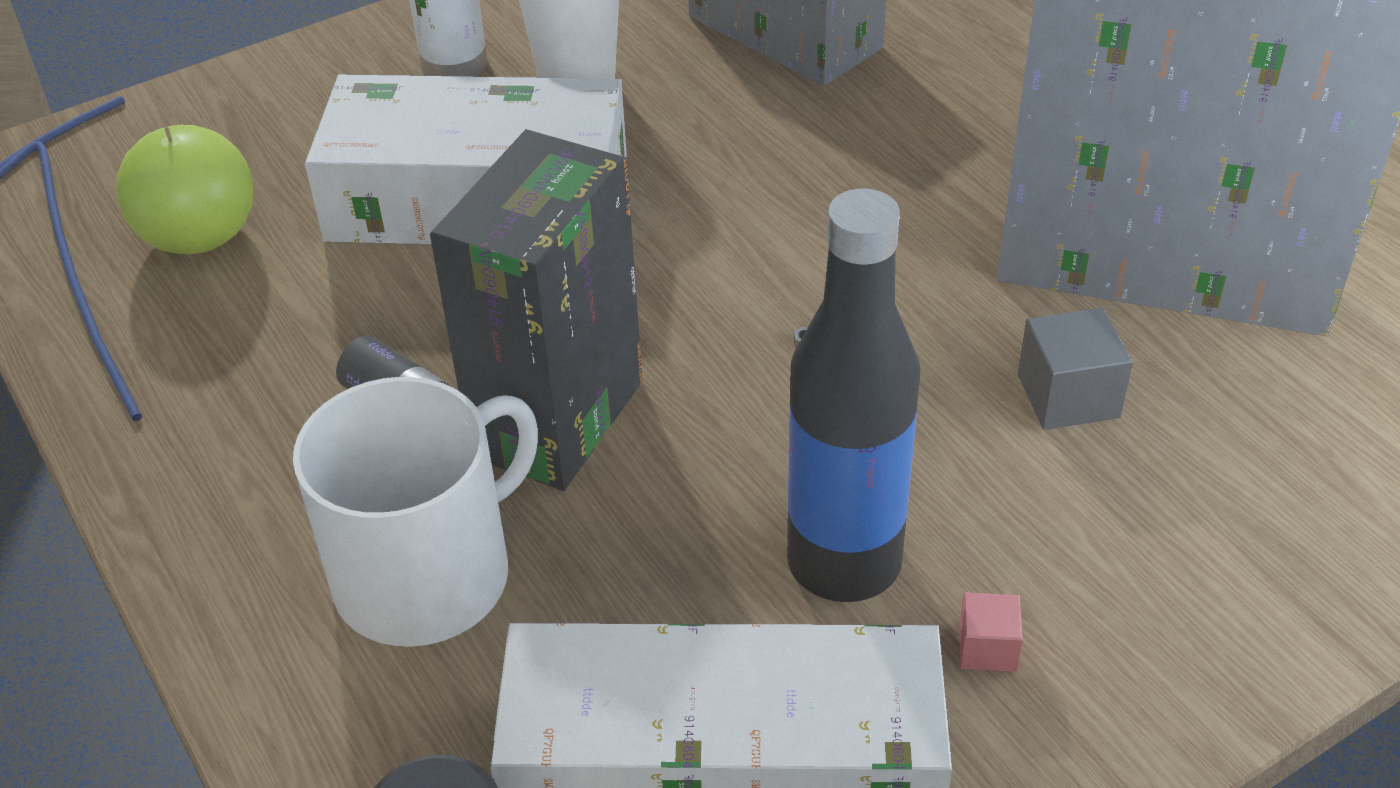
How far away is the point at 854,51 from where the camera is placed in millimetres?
1170

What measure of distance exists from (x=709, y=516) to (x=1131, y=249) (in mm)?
299

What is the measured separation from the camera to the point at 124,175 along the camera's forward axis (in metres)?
1.012

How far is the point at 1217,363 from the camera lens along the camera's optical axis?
37.89 inches

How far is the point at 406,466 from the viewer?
0.872 m

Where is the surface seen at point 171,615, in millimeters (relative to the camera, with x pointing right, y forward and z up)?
(-271, 854, -113)

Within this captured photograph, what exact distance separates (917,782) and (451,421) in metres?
0.294

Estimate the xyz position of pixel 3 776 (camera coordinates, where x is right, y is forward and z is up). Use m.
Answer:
(-0.673, 1.612, -0.370)

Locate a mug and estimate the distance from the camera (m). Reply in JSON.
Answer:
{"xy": [400, 466], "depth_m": 0.871}

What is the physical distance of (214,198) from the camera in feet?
3.316

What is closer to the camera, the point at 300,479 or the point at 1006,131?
the point at 300,479

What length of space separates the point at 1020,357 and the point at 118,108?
655 mm

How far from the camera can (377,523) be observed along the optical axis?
768 millimetres

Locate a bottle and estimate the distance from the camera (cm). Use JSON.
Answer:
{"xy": [852, 413], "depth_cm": 75.1}

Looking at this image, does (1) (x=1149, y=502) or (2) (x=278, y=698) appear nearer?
(2) (x=278, y=698)

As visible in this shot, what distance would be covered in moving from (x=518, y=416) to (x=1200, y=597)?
358 millimetres

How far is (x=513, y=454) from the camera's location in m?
0.904

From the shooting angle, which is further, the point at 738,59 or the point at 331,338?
the point at 738,59

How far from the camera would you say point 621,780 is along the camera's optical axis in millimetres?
719
